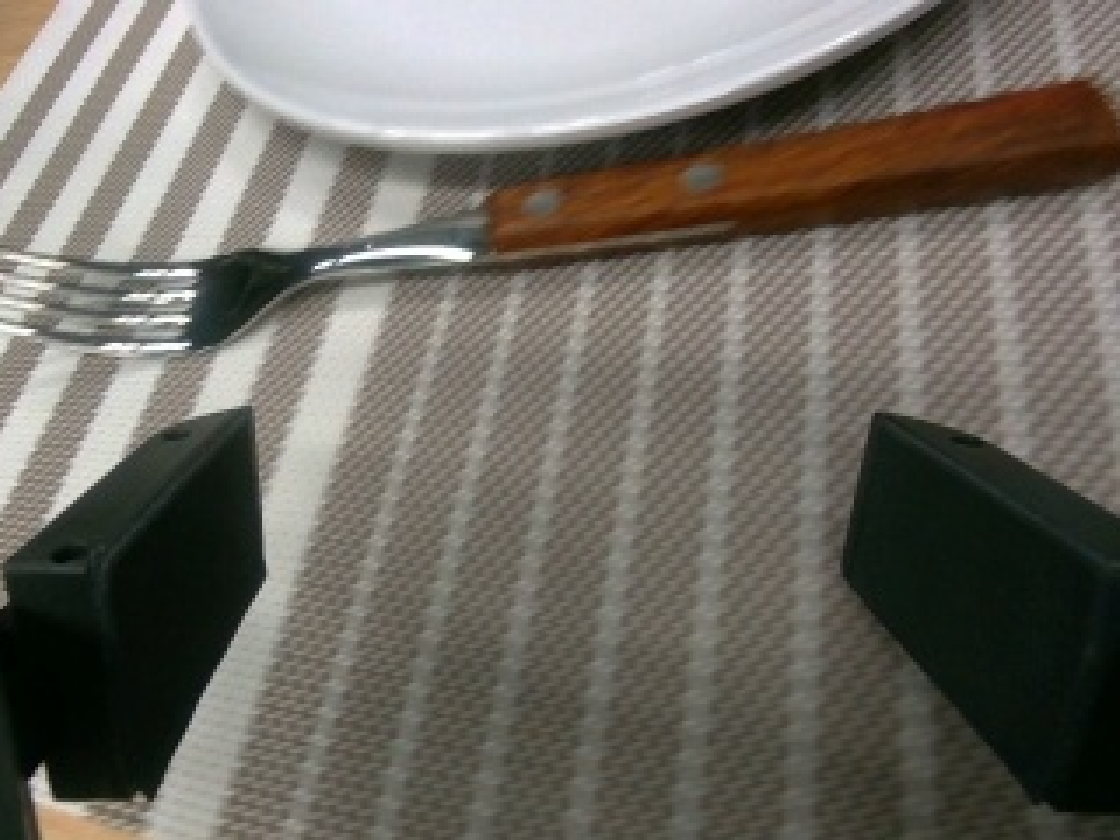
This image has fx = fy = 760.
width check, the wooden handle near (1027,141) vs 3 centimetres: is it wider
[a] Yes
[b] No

[b] No

